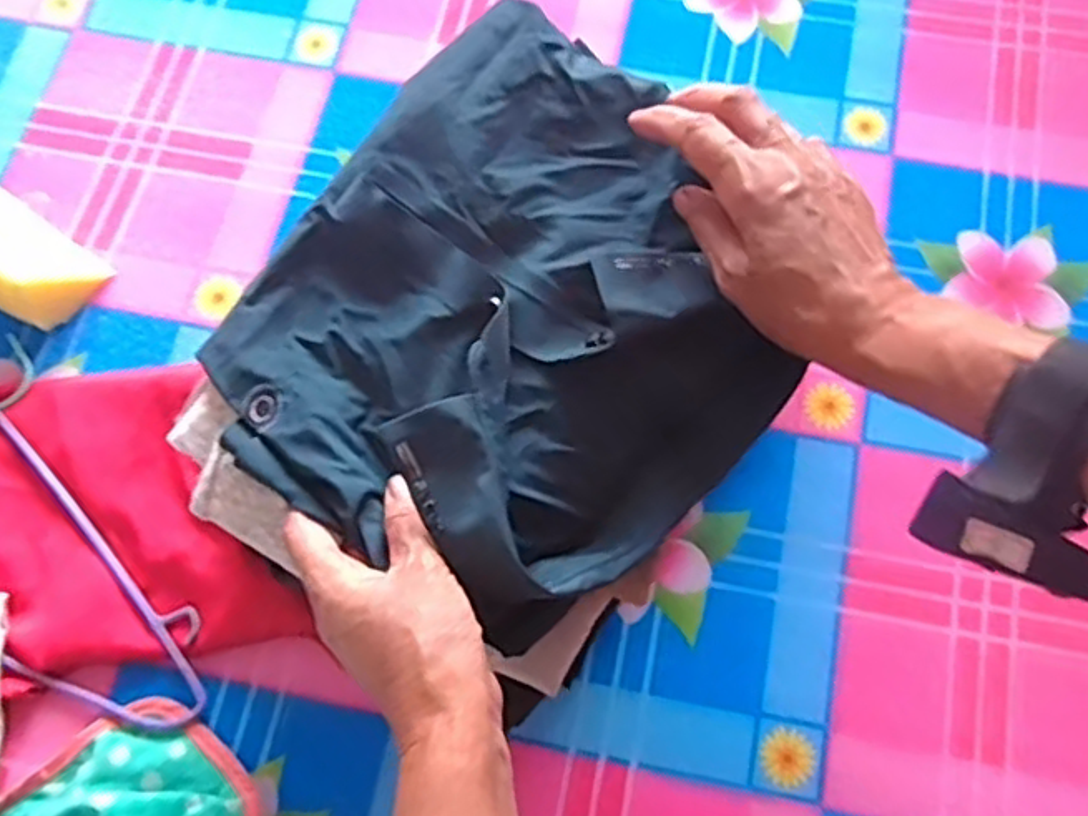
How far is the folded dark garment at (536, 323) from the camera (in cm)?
46.5
